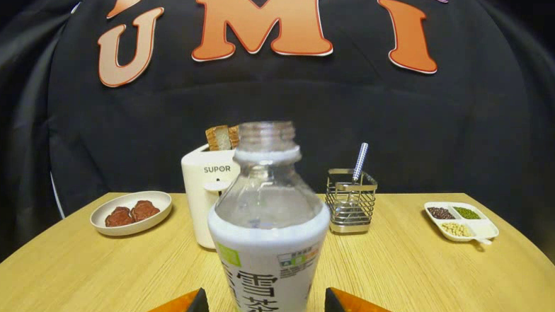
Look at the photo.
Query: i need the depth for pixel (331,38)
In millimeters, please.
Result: ~504 millimeters.
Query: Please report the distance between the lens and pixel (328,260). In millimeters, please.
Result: ~296 millimeters.
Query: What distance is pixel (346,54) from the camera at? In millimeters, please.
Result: ~509 millimeters.
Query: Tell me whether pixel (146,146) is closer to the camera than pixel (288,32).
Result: No.
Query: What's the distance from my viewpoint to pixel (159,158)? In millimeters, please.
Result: ~653 millimeters.
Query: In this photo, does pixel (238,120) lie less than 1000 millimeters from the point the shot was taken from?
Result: Yes.
